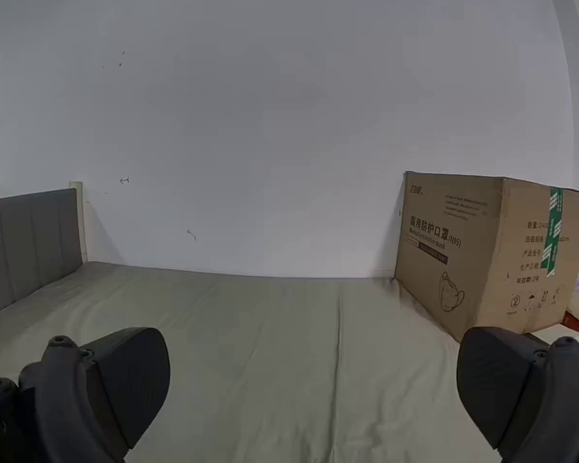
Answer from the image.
The depth of the surface at (316, 352) is 66.4 centimeters.
The surface at (379, 251) is at a depth of 119.1 centimeters.
The real-world distance between the surface at (261, 421) and the surface at (437, 380) is approximately 40.7 centimeters.
Seen from the camera, the surface at (124, 227) lies at a depth of 111.8 centimeters.
As far as I can tell, the surface at (252, 40) is 96.0 centimeters from the camera.
In camera coordinates, the surface at (261, 421) has a depth of 43.7 centimeters.
Measured from the camera, the surface at (437, 380) is 52.5 centimeters away.
